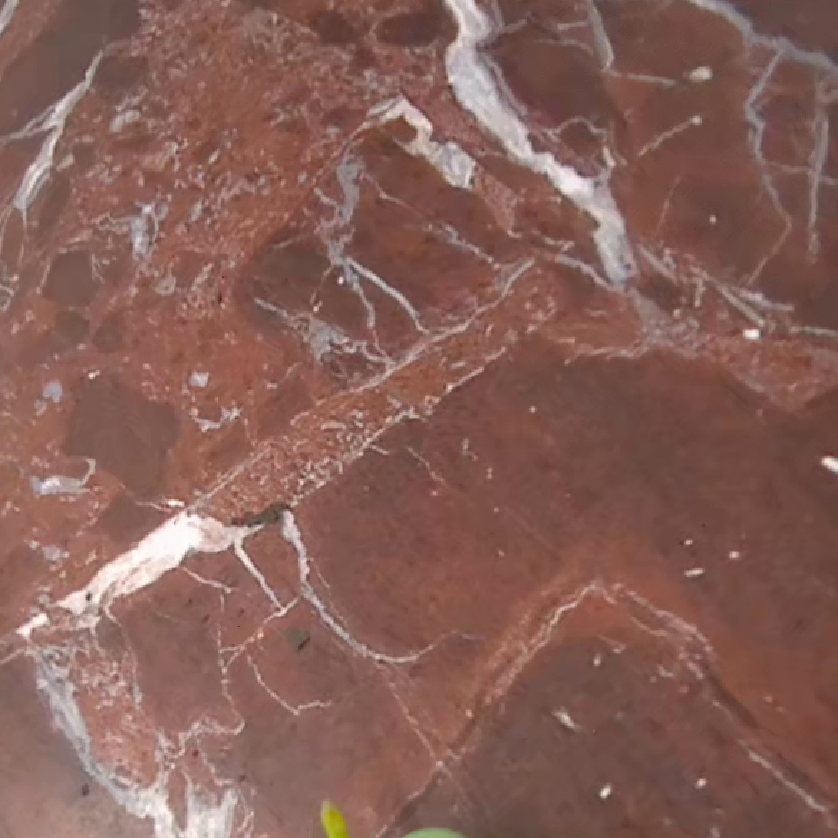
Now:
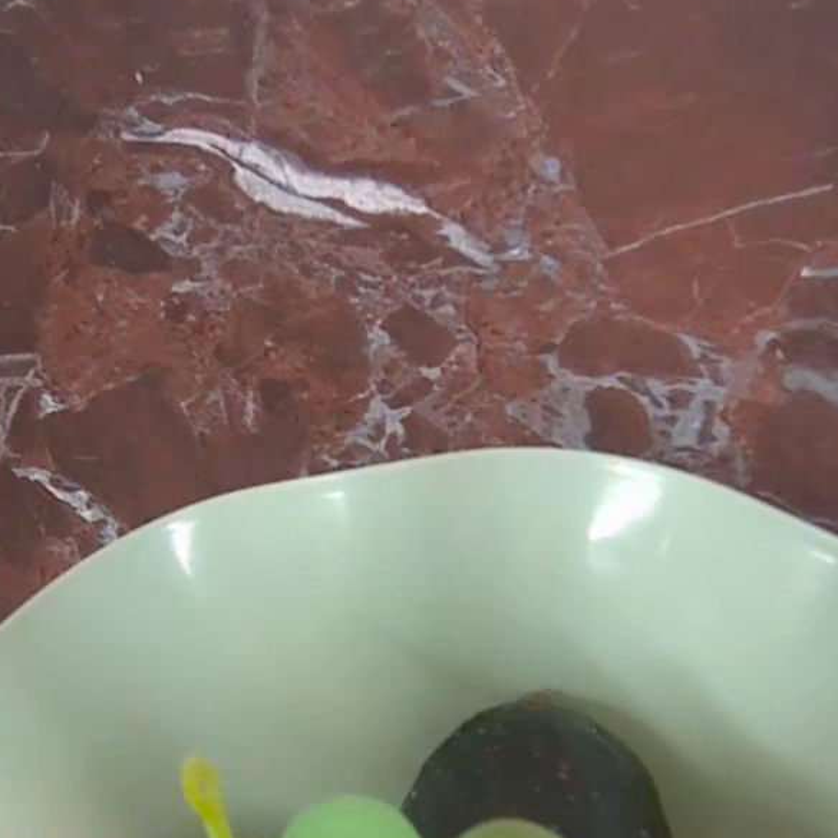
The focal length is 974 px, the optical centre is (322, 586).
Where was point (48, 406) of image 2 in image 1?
out of view
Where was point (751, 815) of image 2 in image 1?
out of view
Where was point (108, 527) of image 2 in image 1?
out of view
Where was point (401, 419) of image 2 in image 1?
out of view
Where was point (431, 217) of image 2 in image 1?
out of view
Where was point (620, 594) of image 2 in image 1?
out of view
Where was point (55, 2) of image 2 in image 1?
out of view
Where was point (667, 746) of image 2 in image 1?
out of view
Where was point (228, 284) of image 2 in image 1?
out of view
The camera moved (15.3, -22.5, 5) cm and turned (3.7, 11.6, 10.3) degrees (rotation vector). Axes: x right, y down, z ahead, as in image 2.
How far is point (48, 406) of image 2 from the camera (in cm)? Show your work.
Match in image 1: out of view, so can't triangulate
Depth ≈ 25.9 cm
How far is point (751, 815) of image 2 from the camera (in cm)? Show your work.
Match in image 1: out of view, so can't triangulate
Depth ≈ 16.0 cm
